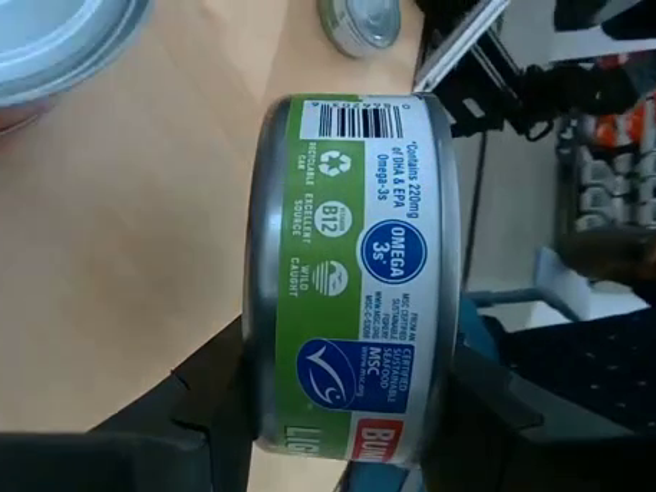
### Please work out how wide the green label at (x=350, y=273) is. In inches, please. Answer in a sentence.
From the image, the width of the green label at (x=350, y=273) is estimated at 1.0 inches.

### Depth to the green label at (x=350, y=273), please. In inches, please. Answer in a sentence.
In this image, the depth of the green label at (x=350, y=273) is roughly 3.0 inches.

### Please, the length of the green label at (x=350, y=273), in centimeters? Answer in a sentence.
The estimate for the length of the green label at (x=350, y=273) is 7.0 centimeters.

